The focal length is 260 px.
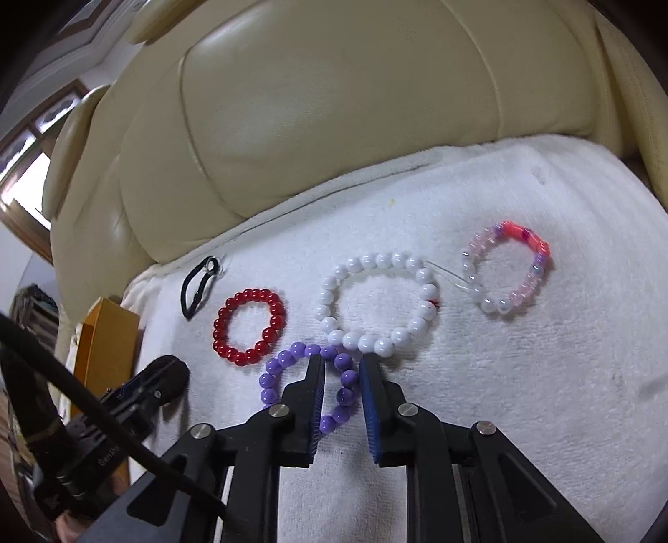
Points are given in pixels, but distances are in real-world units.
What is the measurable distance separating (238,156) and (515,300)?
237 mm

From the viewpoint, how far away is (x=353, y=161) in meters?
0.194

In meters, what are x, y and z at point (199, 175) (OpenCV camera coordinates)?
(-0.140, -0.121, 0.210)

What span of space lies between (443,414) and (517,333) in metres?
0.051

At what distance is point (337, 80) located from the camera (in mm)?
153

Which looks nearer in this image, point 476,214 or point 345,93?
point 476,214

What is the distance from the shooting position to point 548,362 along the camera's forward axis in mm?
84

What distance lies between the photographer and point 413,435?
0.066m

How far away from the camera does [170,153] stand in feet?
0.677

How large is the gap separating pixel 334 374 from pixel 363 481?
0.190 feet

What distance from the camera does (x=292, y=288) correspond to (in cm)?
17.1

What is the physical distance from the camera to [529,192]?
12.6 centimetres

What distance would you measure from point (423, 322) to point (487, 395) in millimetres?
48

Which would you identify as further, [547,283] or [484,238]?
[484,238]

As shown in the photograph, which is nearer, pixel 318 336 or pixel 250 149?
pixel 318 336

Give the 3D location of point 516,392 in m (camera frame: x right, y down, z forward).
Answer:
(0.078, 0.042, 0.087)

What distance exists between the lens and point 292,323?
156mm

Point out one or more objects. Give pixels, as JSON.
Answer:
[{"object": "purple bead bracelet", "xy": [345, 397]}]
